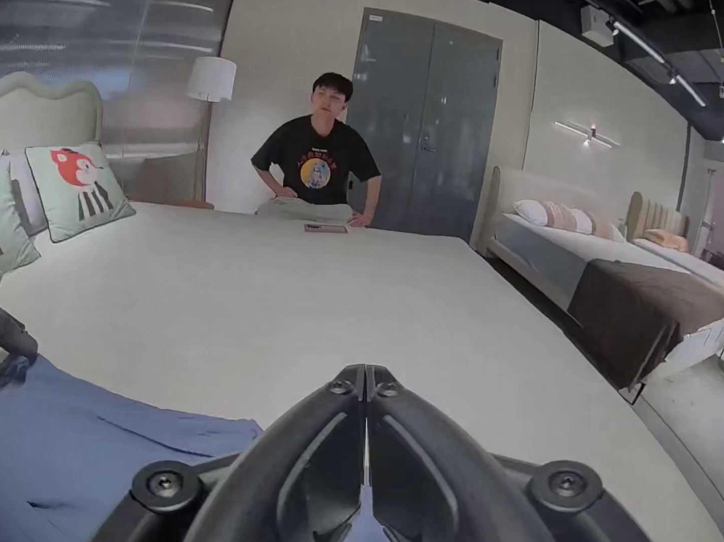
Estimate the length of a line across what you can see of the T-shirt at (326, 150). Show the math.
Physical size ~ 45.4 cm
Edge pixels: (296, 194), (345, 123)
Size in pixels = sqrt((345 - 296)**2 + (194 - 123)**2) = 86 px
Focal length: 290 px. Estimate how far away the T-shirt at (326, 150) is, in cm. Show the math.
Depth = focal length * physical size / size in pixels = 290 * 45.4 / 86 = 153.1 cm
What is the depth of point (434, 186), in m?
2.765
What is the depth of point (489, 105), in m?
2.538
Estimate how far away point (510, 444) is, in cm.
28.0
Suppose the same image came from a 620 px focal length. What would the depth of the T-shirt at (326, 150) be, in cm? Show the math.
Depth = focal length * physical size / size in pixels = 620 * 45.4 / 86 = 327.3 cm
